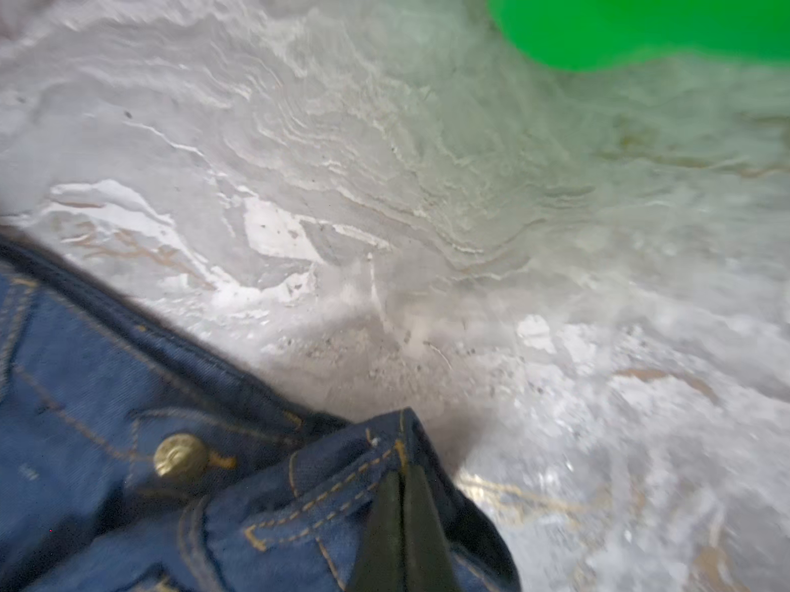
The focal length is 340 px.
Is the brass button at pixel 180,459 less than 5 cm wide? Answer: Yes.
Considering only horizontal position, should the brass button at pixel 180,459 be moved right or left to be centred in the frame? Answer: Right.
